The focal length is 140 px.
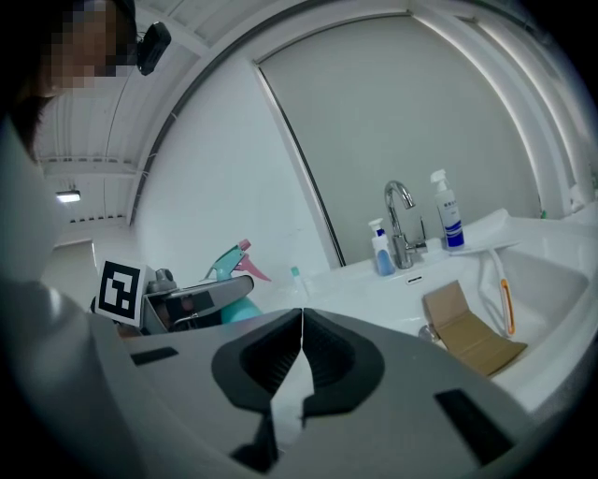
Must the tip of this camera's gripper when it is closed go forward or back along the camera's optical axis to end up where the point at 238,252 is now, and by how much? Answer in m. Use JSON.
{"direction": "forward", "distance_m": 0.083}

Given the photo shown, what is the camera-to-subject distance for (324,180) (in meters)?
0.677

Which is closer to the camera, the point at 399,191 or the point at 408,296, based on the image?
the point at 399,191

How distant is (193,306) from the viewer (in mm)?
121

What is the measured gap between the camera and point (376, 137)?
0.549 metres

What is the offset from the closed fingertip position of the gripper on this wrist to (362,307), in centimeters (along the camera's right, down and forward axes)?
(19.0, 15.2, 27.0)

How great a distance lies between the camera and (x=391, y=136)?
0.521 metres

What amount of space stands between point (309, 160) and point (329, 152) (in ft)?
0.359

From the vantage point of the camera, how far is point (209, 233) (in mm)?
810

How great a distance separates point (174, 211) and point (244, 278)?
139.0 centimetres

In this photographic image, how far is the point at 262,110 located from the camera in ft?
1.873

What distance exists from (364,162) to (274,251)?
0.602 meters

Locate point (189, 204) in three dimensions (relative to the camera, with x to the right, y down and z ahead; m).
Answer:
(-0.834, -0.256, 0.884)

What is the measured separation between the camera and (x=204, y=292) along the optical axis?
0.130 meters

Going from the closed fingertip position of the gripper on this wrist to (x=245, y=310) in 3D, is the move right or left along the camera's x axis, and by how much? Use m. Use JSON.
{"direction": "left", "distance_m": 0.065}

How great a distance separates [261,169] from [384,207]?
601mm

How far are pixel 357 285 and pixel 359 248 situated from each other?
0.953 ft

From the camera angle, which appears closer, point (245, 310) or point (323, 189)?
point (245, 310)

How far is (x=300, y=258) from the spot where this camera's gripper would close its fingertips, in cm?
48.3

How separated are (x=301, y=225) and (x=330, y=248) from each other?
0.777 feet

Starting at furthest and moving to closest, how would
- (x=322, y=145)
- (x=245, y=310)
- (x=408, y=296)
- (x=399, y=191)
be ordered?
1. (x=322, y=145)
2. (x=408, y=296)
3. (x=399, y=191)
4. (x=245, y=310)

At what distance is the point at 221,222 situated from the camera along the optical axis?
2.463ft

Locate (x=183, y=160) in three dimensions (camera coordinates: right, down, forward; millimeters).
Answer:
(-973, -651, 886)

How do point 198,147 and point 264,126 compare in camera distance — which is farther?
point 198,147

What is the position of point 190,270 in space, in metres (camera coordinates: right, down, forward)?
(-0.925, 0.271, 0.993)

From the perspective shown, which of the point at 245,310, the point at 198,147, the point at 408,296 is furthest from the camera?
the point at 198,147

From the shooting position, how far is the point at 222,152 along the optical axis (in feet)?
2.284
